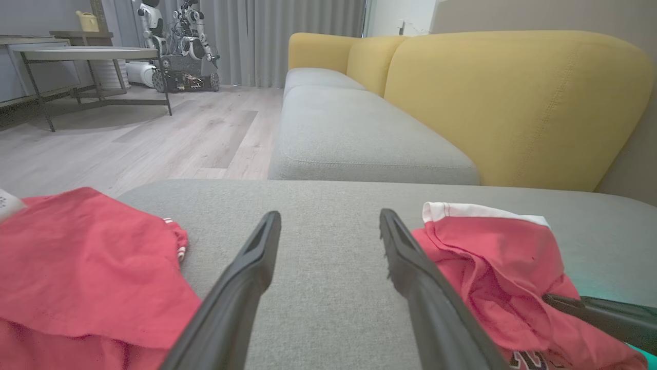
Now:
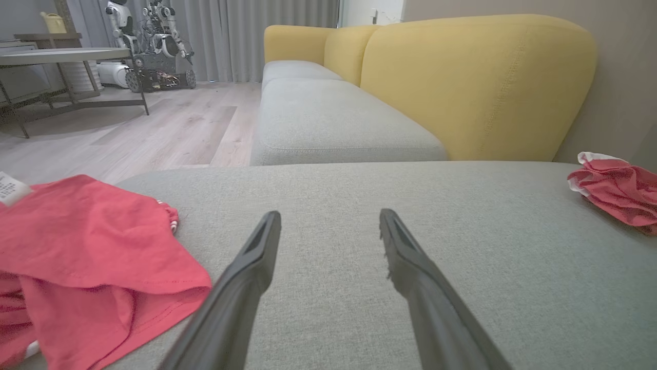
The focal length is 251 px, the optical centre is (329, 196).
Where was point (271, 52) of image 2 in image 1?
[295, 59]
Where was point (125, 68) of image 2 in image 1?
[152, 68]
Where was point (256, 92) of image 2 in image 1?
[278, 98]
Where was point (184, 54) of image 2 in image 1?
[209, 57]
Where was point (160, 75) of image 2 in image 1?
[185, 76]
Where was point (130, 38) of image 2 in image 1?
[159, 39]
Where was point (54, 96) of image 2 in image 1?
[83, 92]
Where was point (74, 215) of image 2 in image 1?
[70, 236]
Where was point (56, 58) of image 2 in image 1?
[87, 55]
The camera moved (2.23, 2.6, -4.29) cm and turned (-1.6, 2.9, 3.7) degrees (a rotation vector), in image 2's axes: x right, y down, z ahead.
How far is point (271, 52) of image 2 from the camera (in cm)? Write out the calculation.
Same point in image 1: (295, 59)
Lens distortion: small
With the camera's turn undone = (295, 59) rotated by (1.6, -2.9, -3.7) degrees = (272, 51)
Disparity in x = 272 - 271 = 1 px, too small to triangulate
Estimated depth ≈ 265.0 cm
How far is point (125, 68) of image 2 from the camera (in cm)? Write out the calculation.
Same point in image 1: (152, 68)
Lens distortion: too large to triangulate
Estimated depth ≈ 251.9 cm
